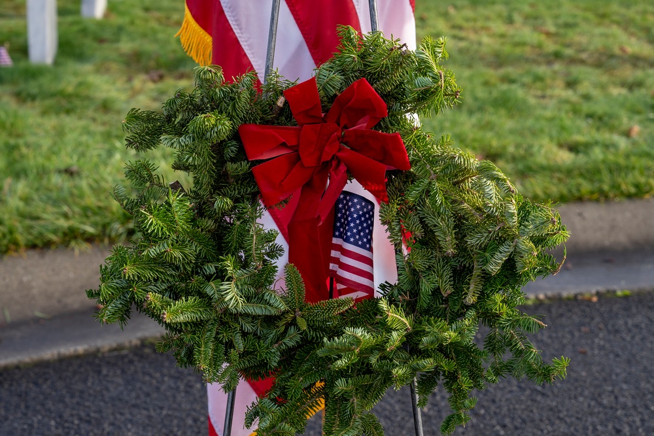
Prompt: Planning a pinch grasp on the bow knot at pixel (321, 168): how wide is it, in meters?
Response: approx. 0.197 m

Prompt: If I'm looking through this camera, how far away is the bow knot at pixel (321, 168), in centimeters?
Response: approx. 126.3 cm

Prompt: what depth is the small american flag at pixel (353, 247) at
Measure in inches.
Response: approx. 53.2 in

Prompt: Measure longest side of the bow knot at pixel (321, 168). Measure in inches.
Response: approx. 11.4 in

